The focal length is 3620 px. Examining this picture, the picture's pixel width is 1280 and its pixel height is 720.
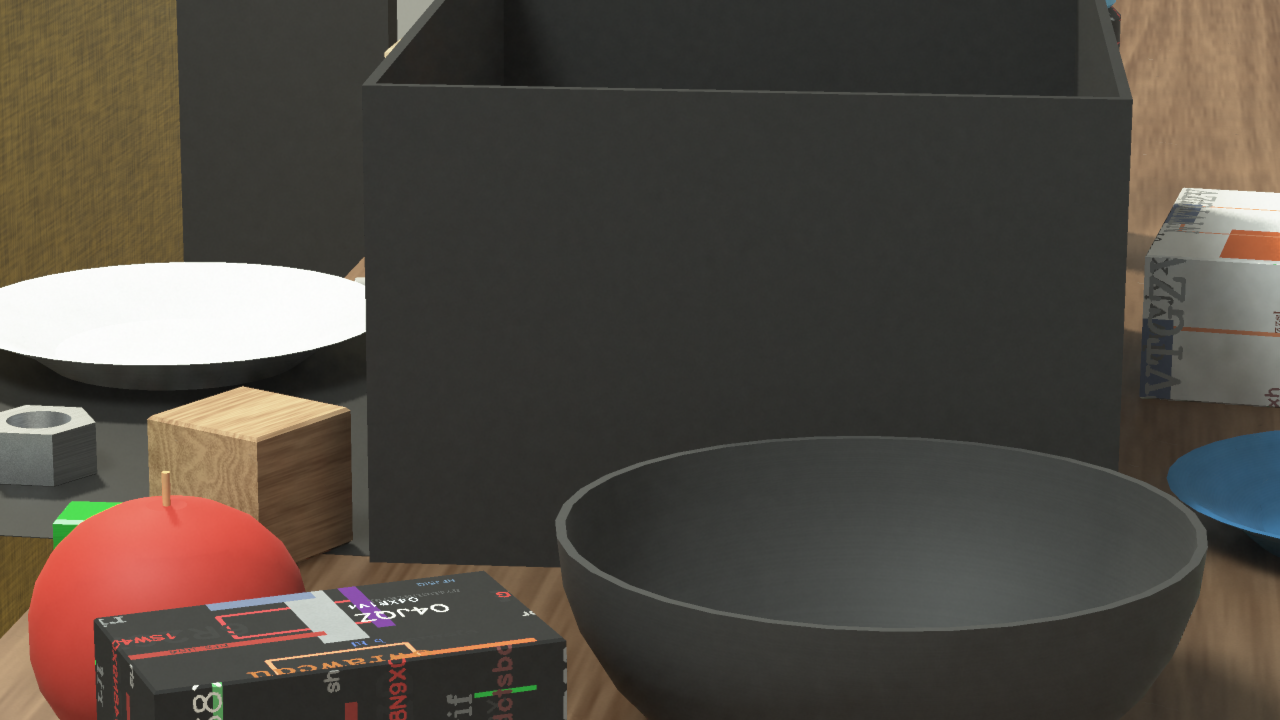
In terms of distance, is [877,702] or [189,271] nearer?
[877,702]

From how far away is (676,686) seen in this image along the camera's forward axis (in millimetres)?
1017

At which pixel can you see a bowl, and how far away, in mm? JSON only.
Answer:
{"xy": [879, 569], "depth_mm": 1163}

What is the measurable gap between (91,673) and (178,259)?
173.5 cm

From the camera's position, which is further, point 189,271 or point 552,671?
point 189,271

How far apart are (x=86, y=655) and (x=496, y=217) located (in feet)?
0.849

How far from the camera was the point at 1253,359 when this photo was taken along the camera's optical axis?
1.471 m

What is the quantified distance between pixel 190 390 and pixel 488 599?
20.09 inches

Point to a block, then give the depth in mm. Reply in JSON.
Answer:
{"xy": [262, 463], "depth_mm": 1245}

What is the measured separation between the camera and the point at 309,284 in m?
1.600

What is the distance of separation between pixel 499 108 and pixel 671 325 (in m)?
0.095

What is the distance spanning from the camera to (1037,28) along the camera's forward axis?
1.585 metres

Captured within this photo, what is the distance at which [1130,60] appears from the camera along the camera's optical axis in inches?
88.82

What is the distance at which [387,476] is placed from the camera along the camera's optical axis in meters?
1.265

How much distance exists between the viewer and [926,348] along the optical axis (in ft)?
4.062

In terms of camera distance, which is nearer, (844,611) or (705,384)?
(844,611)

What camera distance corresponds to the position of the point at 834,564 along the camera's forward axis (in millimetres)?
1163

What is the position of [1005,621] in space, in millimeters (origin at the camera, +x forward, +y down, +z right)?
(1143, 82, 115)

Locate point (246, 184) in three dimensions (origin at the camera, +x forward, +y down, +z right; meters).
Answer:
(4.645, -0.225, -0.504)
